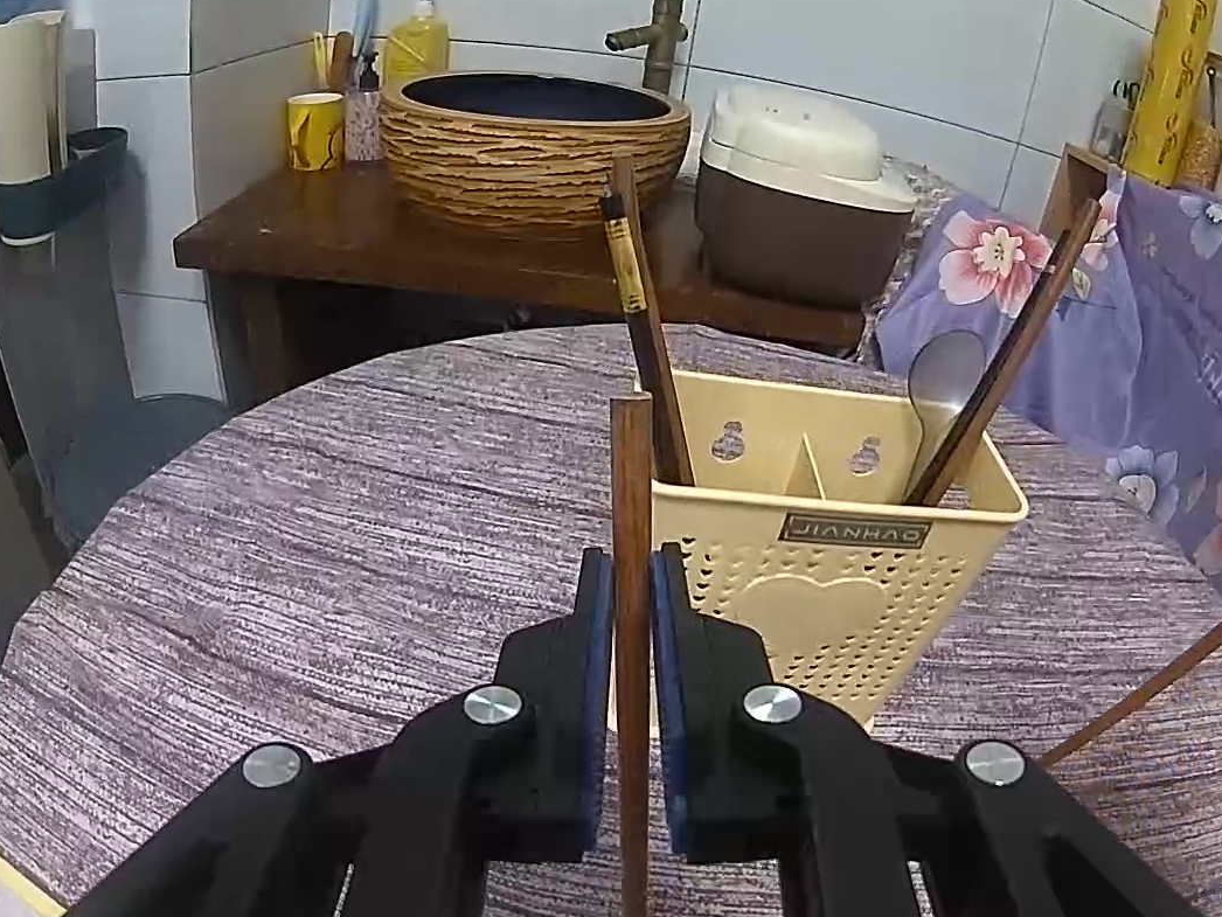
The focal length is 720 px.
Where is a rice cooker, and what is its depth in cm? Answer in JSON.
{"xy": [803, 213], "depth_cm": 65.8}
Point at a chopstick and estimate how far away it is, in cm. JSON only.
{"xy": [1055, 277], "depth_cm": 25.4}
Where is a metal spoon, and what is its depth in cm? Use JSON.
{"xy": [945, 372], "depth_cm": 26.7}
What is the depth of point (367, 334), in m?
1.016
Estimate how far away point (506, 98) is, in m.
0.958
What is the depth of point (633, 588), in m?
0.117
